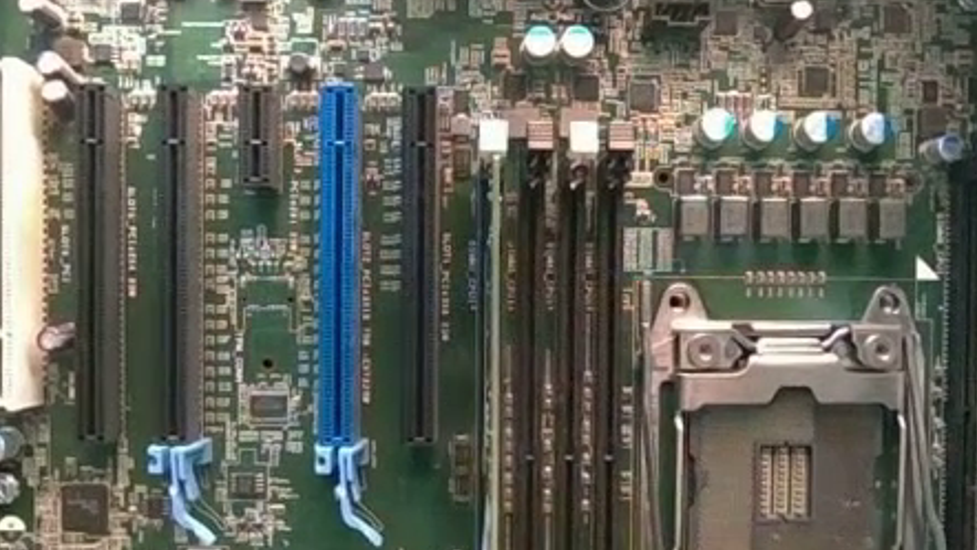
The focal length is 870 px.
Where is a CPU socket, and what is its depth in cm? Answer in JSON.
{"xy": [788, 498], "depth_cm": 23.0}
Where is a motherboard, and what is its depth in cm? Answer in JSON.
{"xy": [615, 294], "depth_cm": 22.5}
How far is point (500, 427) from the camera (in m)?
0.226
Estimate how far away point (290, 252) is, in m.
0.226
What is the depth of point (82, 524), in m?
0.224
